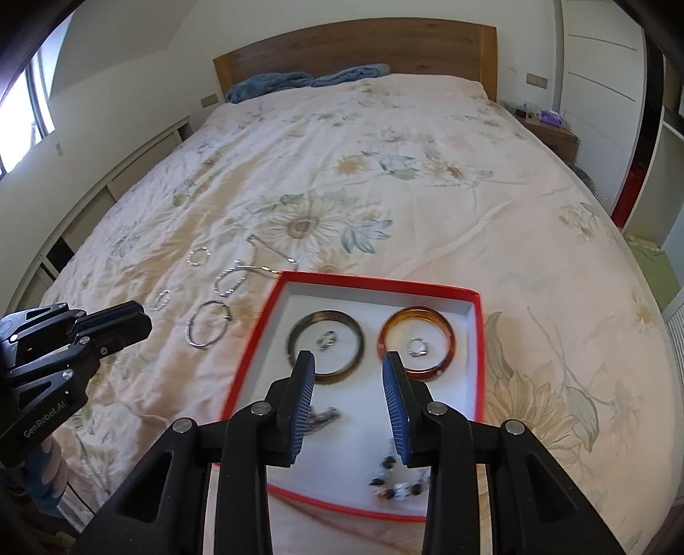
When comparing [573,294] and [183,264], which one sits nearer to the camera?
[573,294]

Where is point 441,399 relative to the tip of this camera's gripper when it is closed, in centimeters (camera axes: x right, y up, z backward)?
(8.1, -5.9, -8.0)

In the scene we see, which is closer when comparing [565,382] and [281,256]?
[565,382]

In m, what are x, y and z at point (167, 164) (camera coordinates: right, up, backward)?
(-0.812, 0.571, -0.876)

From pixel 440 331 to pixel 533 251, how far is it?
0.586 ft

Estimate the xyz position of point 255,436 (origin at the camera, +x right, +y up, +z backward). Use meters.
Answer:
(-0.027, -0.042, -0.064)

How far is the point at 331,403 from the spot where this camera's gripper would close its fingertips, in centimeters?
11.4

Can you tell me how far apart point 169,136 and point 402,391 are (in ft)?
7.618

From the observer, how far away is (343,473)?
183mm

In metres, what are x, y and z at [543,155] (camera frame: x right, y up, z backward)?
(0.502, 0.351, -0.474)

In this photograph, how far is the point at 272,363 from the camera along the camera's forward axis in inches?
9.93

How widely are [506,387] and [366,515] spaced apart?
0.165 metres

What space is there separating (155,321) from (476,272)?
0.442 m

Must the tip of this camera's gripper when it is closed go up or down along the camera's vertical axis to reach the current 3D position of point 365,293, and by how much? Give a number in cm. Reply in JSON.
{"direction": "up", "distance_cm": 3.4}

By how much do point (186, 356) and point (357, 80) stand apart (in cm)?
134.7

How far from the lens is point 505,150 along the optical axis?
49.6cm

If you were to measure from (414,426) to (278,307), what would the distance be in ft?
0.741

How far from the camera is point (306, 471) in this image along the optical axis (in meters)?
0.186

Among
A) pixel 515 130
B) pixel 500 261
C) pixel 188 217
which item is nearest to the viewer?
pixel 500 261

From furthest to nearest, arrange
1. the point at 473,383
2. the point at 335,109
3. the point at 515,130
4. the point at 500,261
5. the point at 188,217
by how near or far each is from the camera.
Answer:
1. the point at 335,109
2. the point at 515,130
3. the point at 188,217
4. the point at 500,261
5. the point at 473,383

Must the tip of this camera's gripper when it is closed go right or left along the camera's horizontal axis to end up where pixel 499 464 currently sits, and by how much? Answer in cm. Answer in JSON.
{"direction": "right", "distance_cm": 4.4}

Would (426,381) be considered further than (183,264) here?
No

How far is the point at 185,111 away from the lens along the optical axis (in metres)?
1.487

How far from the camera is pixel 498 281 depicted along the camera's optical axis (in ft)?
0.875

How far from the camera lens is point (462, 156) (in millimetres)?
474

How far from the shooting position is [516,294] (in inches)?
9.92

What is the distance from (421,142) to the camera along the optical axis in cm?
53.6
